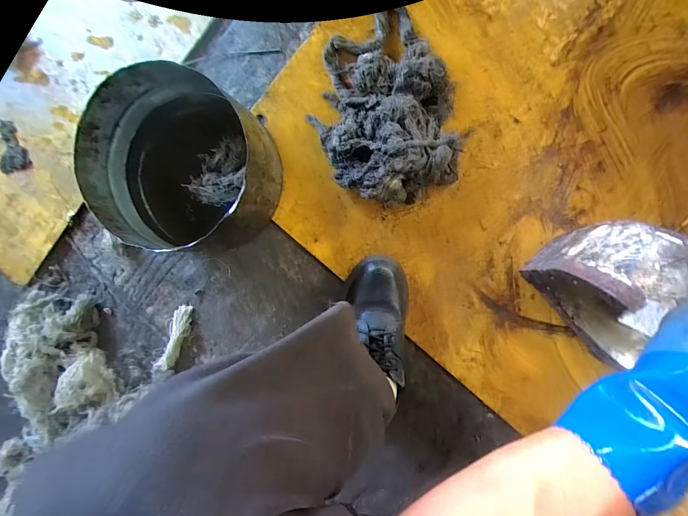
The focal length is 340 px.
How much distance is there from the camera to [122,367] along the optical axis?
56.9 cm

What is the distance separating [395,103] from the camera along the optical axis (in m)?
0.51

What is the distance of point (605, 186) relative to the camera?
53.8cm

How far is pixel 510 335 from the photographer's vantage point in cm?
56.1

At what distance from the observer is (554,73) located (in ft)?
1.73

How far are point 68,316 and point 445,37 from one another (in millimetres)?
757

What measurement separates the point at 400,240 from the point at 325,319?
250mm

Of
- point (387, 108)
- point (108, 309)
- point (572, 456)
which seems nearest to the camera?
point (572, 456)

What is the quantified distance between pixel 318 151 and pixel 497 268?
351 millimetres

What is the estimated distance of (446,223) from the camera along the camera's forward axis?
563 mm

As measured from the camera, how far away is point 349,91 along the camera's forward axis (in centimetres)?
53.6

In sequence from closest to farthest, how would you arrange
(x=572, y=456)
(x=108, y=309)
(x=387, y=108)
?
1. (x=572, y=456)
2. (x=387, y=108)
3. (x=108, y=309)

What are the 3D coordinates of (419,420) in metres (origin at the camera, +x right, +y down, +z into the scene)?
(0.129, 0.279, 0.580)

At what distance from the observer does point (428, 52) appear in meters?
0.51

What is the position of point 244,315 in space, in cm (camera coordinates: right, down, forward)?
(-17.4, 10.0, 58.8)

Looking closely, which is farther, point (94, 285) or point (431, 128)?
point (94, 285)

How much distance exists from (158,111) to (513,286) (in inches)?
23.90

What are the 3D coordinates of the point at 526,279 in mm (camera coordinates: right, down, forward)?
(295, 34, 547)

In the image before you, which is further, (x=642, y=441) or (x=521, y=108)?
(x=521, y=108)

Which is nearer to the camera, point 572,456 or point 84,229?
point 572,456

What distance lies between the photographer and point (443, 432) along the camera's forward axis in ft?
1.89

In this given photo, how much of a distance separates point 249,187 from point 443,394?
18.01 inches

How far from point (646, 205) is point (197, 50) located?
775 mm
